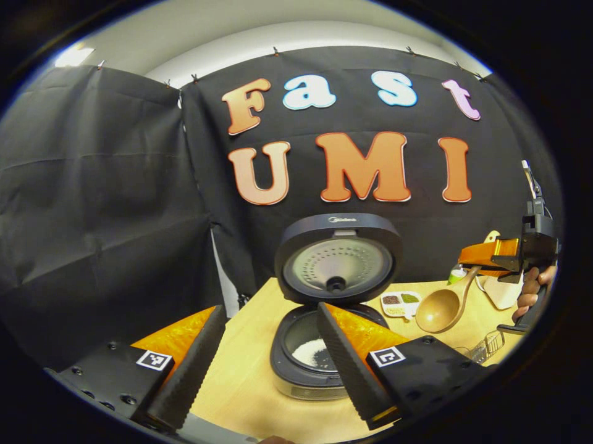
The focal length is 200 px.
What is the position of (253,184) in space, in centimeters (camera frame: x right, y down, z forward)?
(-20.0, -20.7, 90.6)

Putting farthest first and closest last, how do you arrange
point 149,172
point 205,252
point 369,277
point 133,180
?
point 205,252, point 149,172, point 133,180, point 369,277

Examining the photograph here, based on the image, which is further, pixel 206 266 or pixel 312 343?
pixel 206 266

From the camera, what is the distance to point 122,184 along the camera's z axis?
20.38 inches

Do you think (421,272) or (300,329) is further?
(421,272)

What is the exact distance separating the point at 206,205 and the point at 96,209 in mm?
634

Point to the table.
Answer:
(246, 376)

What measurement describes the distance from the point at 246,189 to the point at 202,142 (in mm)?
412

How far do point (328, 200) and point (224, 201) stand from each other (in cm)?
56.0

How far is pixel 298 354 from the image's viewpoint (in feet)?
1.131

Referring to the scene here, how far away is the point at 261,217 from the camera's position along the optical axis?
95.8cm

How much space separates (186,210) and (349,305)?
869 mm

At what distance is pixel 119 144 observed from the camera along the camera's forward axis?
48.4 centimetres

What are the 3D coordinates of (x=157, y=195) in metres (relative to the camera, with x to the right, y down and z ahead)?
(-0.602, -0.140, 0.700)

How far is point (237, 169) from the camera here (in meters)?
0.915

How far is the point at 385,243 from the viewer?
28.0 centimetres

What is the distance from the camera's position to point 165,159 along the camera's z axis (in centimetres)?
74.8

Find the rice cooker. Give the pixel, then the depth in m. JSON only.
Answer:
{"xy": [322, 354], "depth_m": 0.344}

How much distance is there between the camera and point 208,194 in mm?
992
